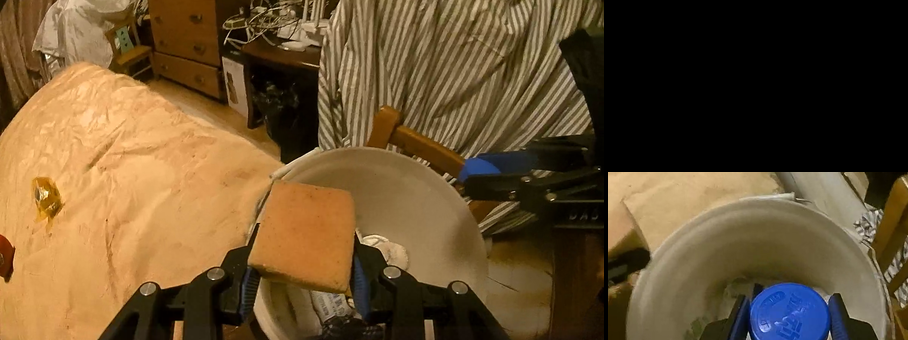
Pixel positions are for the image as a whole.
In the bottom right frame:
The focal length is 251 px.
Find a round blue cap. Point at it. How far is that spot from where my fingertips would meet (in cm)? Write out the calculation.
Where the fingertips would meet: pixel (790, 305), depth: about 12.9 cm
Round blue cap: pixel (789, 322), depth: about 10.0 cm
Ahead = object depth - fingertip depth = 10.0 - 12.9 = -2.9 cm
Right of the fingertips: about -0.1 cm
Down from the fingertips: about -0.1 cm
Straight-line distance = sqrt(ahead^2 + right^2 + down^2) = sqrt((-2.9)^2 + (-0.1)^2 + (-0.1)^2) = 2.9 cm
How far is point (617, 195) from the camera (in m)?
0.368
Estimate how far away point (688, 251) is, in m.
0.277
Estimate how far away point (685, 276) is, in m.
0.288
